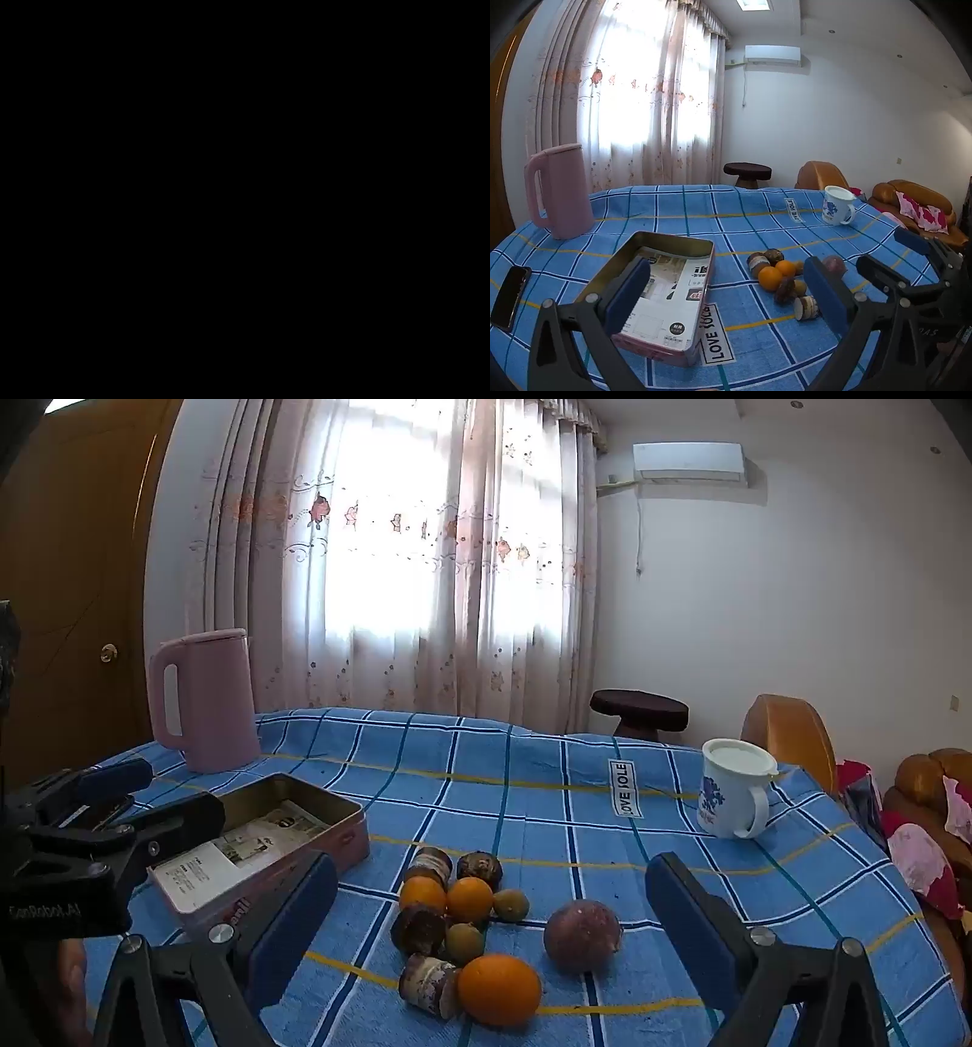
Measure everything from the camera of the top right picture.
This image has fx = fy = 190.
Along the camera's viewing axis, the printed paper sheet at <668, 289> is 247 mm out.
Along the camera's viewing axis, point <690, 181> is 2058 mm out.
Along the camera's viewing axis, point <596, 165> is 884 mm out.
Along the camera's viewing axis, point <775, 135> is 2415 mm out.
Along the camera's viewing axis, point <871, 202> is 1966 mm out.
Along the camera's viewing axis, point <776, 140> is 2429 mm out.
